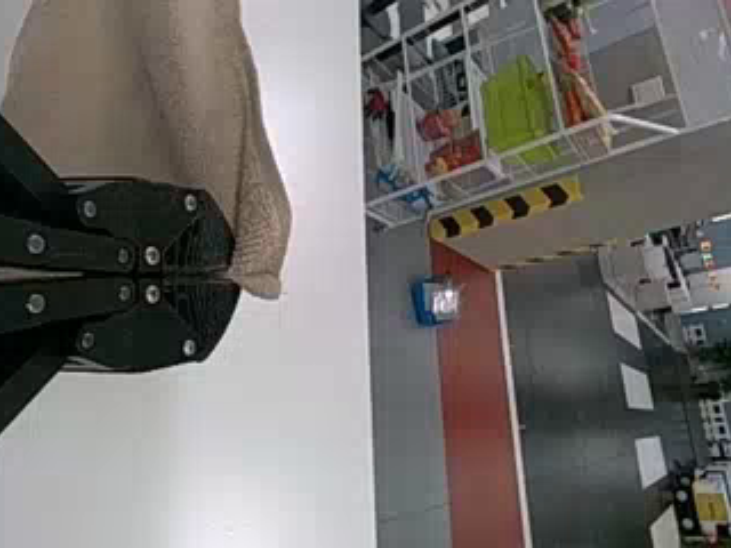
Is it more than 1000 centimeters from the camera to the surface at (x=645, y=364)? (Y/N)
N

